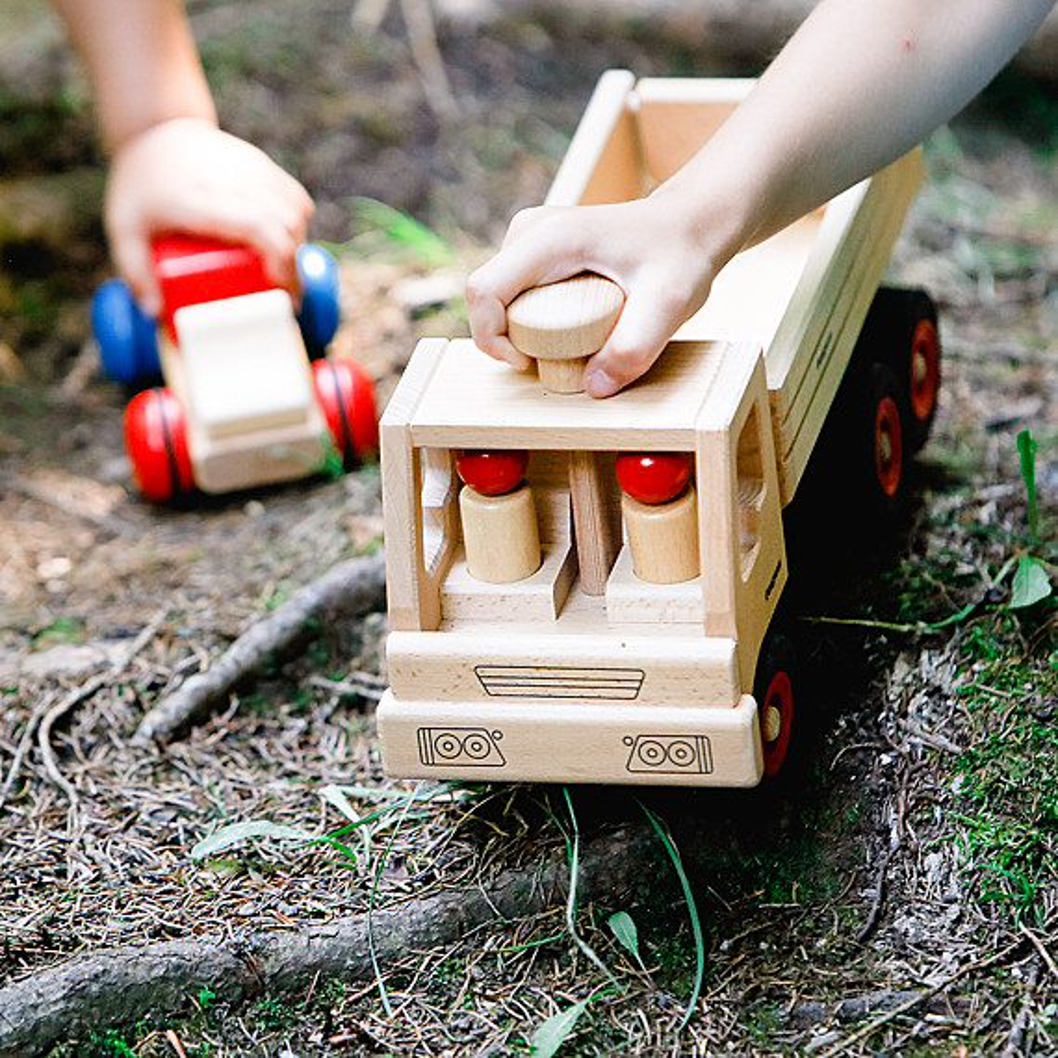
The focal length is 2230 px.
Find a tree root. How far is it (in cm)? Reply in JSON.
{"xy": [270, 641], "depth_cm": 122.7}
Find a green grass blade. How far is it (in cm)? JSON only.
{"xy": [372, 904], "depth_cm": 102.7}
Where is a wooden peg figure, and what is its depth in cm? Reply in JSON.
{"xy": [498, 516], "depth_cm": 100.0}
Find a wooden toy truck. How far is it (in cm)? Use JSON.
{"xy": [585, 578], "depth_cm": 102.6}
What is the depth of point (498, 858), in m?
1.058
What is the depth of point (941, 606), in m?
1.160
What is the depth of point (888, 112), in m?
1.029
